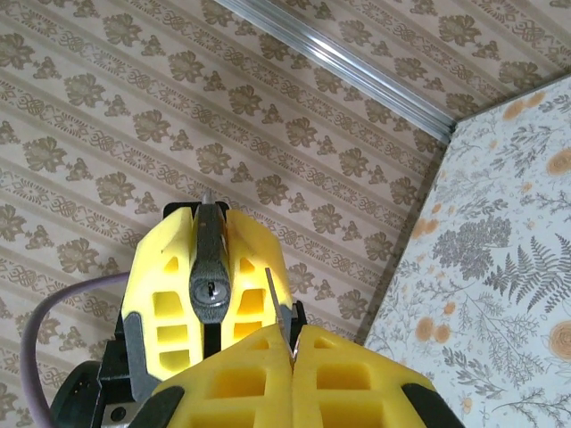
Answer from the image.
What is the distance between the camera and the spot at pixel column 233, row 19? Around 73cm.
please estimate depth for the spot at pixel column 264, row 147 Around 74cm.
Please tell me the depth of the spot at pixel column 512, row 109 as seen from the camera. Around 60cm.
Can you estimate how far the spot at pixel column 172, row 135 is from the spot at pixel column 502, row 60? Around 62cm.
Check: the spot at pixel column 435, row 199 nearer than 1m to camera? Yes.
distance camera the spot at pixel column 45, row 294 Around 63cm.
